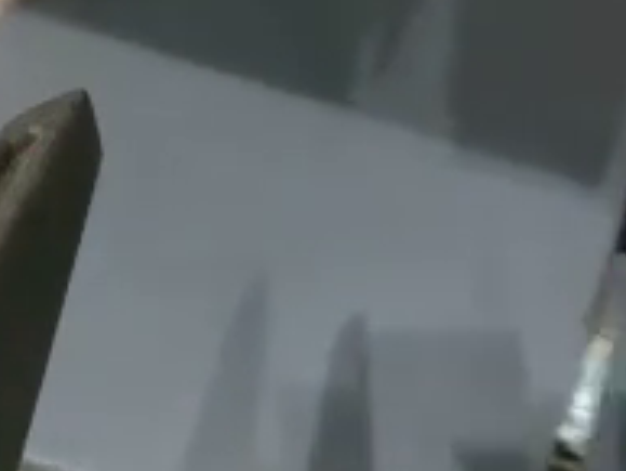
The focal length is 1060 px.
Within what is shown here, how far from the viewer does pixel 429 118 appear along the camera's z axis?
13.32 inches

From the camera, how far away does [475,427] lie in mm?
287

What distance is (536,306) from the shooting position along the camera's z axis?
0.302 meters

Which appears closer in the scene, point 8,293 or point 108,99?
point 8,293

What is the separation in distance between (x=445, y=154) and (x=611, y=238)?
0.057 metres

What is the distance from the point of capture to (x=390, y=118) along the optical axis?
1.116 ft

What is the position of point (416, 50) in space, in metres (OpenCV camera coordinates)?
(0.036, -0.061, 0.353)

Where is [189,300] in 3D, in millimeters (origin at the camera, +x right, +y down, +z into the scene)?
(-34, 19, 316)

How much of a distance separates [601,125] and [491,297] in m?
0.070

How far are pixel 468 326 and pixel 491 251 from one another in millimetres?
25

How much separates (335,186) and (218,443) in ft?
0.278

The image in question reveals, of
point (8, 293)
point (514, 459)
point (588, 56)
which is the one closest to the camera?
point (8, 293)

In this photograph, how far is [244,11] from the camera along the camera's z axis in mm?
371

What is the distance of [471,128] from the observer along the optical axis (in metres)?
0.335

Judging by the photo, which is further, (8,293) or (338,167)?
(338,167)

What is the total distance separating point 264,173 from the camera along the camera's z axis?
0.336 meters

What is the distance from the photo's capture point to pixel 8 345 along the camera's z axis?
0.106 m

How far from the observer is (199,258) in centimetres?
32.4

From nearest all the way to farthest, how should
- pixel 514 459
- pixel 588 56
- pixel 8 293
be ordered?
pixel 8 293 < pixel 514 459 < pixel 588 56

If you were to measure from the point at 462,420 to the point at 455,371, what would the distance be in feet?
0.046

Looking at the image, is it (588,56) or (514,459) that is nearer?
(514,459)

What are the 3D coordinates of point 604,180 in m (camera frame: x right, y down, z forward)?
(0.090, -0.017, 0.319)

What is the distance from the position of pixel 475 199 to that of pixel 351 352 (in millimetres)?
61
